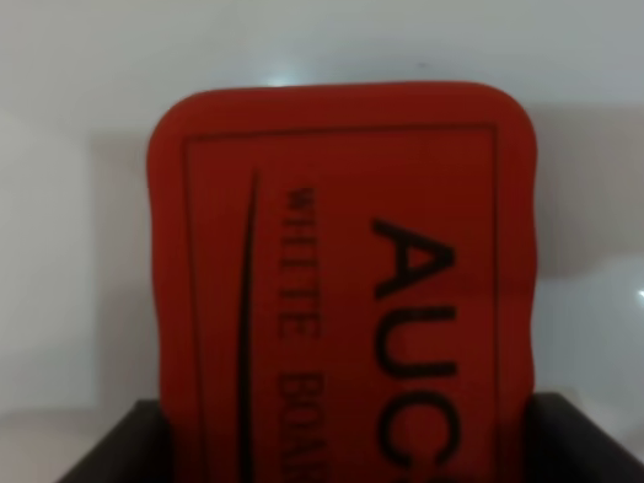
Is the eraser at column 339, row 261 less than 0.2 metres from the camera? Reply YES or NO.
YES
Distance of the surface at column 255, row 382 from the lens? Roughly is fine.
About 0.11 metres from the camera.
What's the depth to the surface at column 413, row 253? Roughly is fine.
0.11 metres or so.
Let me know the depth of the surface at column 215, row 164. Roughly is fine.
0.11 metres.
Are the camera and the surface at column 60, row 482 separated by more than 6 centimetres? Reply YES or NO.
YES
